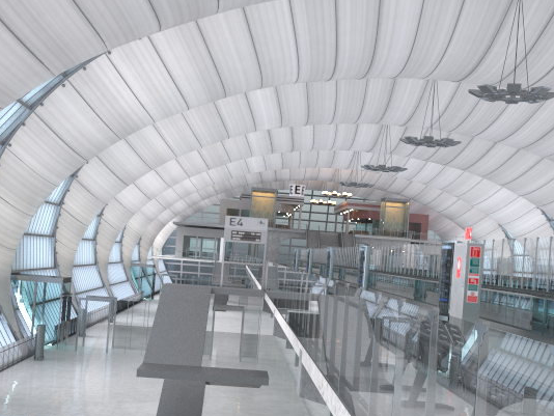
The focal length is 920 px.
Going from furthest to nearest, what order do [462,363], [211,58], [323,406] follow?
[211,58] > [323,406] > [462,363]

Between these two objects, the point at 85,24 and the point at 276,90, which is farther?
the point at 276,90

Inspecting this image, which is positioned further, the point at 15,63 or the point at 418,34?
the point at 418,34

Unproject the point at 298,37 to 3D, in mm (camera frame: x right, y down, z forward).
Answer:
(1051, -8344, 45479)

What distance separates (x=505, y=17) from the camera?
146 ft

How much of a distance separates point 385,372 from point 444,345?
1.69 metres

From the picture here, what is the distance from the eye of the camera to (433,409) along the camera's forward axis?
15.2ft

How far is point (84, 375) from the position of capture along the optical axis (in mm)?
43088

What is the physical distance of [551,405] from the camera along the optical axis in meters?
2.94

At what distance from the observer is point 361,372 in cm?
723

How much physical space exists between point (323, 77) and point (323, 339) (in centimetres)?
4135

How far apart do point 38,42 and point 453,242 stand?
16004 millimetres

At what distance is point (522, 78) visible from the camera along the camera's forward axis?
50.1m

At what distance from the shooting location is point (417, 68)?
49931 millimetres

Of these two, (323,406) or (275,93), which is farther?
(275,93)

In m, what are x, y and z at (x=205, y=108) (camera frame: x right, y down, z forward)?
(-4.85, -6.80, 63.26)

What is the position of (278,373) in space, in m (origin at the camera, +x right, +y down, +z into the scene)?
(0.09, 8.82, 48.58)

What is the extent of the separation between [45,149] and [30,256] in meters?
14.3

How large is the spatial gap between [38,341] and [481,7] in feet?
90.1

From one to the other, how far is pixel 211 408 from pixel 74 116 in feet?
56.5

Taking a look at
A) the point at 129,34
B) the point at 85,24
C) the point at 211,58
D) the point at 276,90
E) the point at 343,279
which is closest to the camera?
the point at 85,24

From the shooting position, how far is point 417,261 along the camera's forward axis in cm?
3713

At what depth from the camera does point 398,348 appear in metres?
5.71
